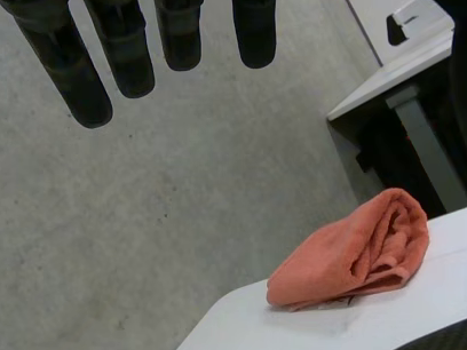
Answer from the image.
Operator: Need the towel at (369, 252)'s length.
Robot: 25.5 cm
